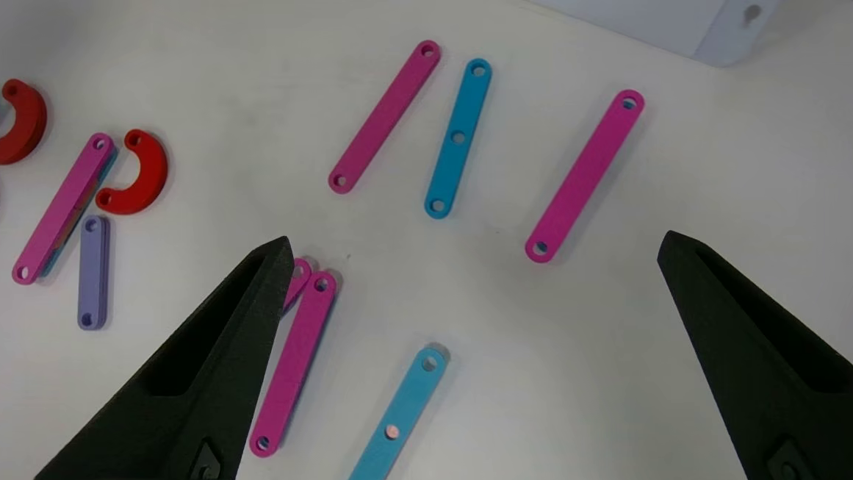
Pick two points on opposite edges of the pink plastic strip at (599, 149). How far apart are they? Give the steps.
Actual span ≈ 13.0 cm
Edges: (533, 259), (636, 91)
Span in the image = sqrt((636 - 533)^2 + (259 - 91)^2) = 197 px
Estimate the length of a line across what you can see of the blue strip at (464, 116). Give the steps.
Actual span ≈ 11.8 cm
Edges: (434, 218), (482, 59)
Span in the image = sqrt((482 - 434)^2 + (218 - 59)^2) = 166 px
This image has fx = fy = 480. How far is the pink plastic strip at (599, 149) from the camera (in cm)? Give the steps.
Depth = focal length * actual span / span in the image = 480 * 13.0 / 197 = 31.7 cm
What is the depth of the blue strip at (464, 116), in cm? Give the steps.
Depth = focal length * actual span / span in the image = 480 * 11.8 / 166 = 34.1 cm
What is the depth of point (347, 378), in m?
0.325
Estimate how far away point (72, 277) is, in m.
0.364
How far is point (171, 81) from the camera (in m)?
0.377
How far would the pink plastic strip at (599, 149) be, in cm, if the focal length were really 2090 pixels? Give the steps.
Depth = focal length * actual span / span in the image = 2090 * 13.0 / 197 = 137.9 cm
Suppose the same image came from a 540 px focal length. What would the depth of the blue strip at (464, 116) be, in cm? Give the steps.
Depth = focal length * actual span / span in the image = 540 * 11.8 / 166 = 38.4 cm
